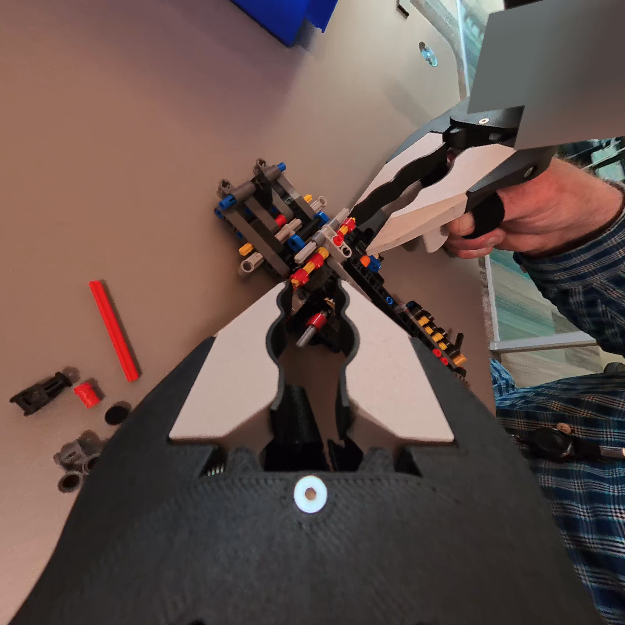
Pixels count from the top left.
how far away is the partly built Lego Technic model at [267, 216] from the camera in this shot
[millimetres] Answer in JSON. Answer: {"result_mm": 158}
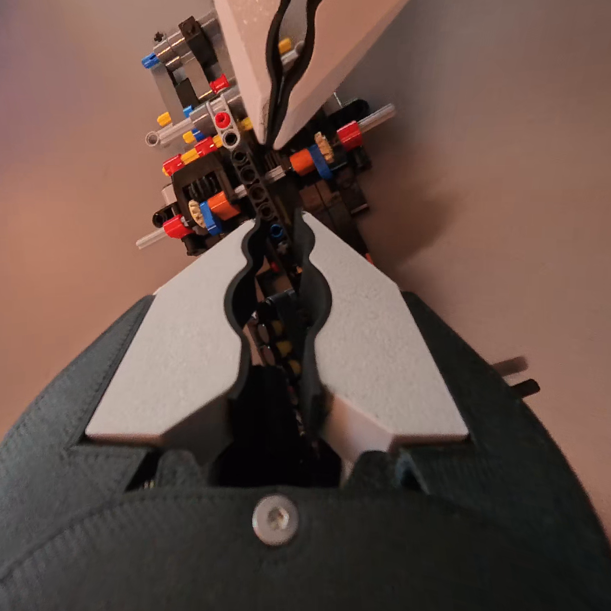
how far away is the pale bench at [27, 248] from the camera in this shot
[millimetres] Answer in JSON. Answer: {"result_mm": 203}
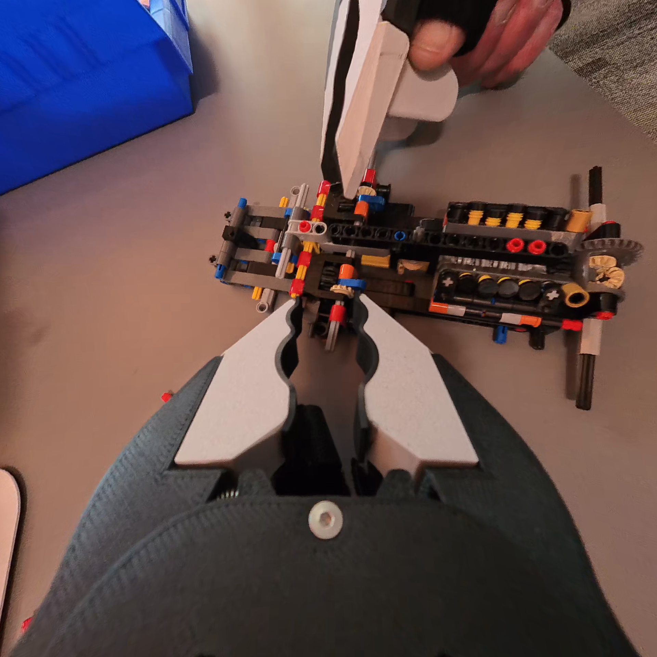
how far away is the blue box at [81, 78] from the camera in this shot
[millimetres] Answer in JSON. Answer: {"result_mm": 198}
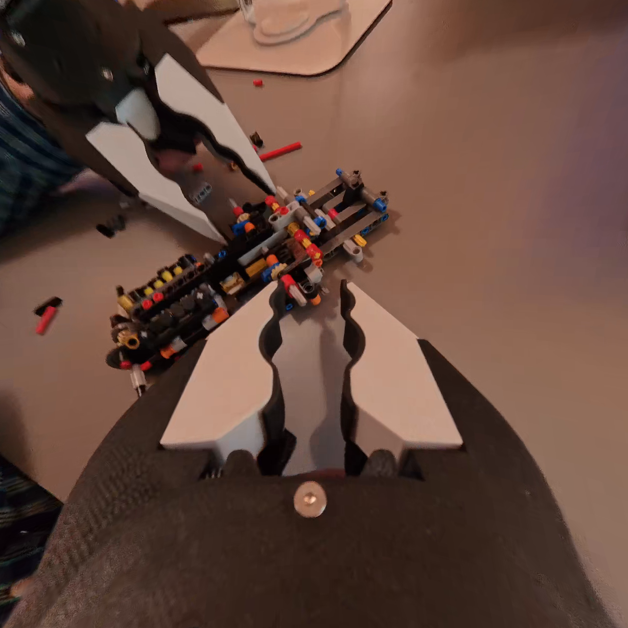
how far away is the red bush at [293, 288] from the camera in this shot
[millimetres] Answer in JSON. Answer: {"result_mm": 166}
